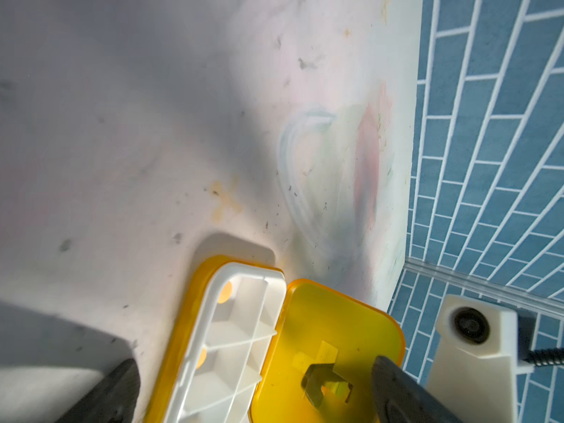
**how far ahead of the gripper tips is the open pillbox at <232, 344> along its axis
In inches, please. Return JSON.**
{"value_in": 0.7}

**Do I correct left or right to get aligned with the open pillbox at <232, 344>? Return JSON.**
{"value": "left"}

